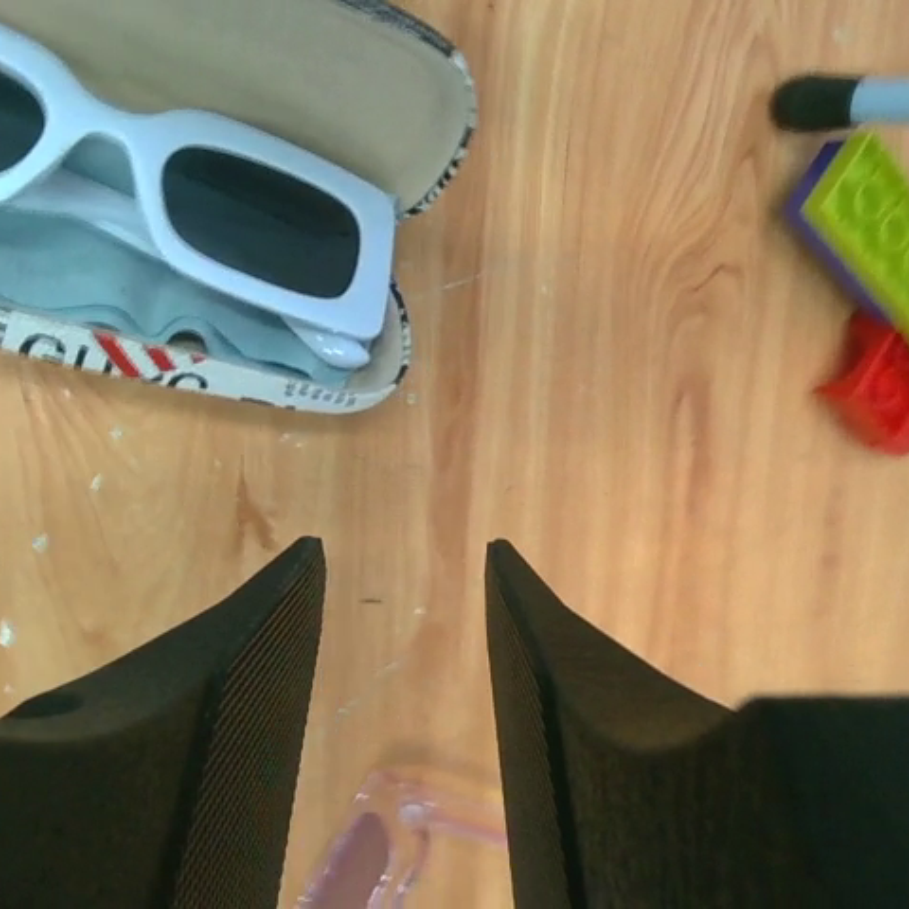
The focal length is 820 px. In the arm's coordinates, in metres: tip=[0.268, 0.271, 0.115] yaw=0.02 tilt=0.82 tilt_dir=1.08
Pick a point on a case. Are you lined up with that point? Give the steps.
Case: at (326, 71)
Going straight down, the gripper lands at: (256, 464)
Gap right in the image: about 0.010 m
Gap up in the image: about 0.100 m
Image right, in the arm's axes = (cos(yaw), sin(yaw)) = (cos(0.02), sin(0.02)) = (1.000, 0.020)
Image up, in the arm's axes = (-sin(yaw), cos(yaw)) = (-0.020, 1.000)
Move = gap right * image right + gap up * image up = 0.010 * (1.000, 0.020) + 0.100 * (-0.020, 1.000) = (0.008, 0.100) m
New position = tip + move = (0.268, 0.271) + (0.008, 0.100) = (0.276, 0.371) m
Length of the move = sqrt(0.008^2 + 0.100^2) = 0.100 m
Lined up (within 0.02 m)? 0.100 >= 0.02, so no
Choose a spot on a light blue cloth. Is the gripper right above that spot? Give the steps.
Light blue cloth: at (25, 260)
Going straight down, the gripper lands at: (256, 464)
Gap right in the image: about -0.057 m
Gap up in the image: about 0.055 m
Image right, in the arm's axes = (cos(yaw), sin(yaw)) = (cos(0.02), sin(0.02)) = (1.000, 0.020)
Image up, in the arm's axes = (-sin(yaw), cos(yaw)) = (-0.020, 1.000)
Move = gap right * image right + gap up * image up = -0.057 * (1.000, 0.020) + 0.055 * (-0.020, 1.000) = (-0.058, 0.054) m
New position = tip + move = (0.268, 0.271) + (-0.058, 0.054) = (0.210, 0.325) m
Length of the move = sqrt((-0.058)^2 + 0.054^2) = 0.079 m
Lined up (within 0.02 m)? 0.079 >= 0.02, so no
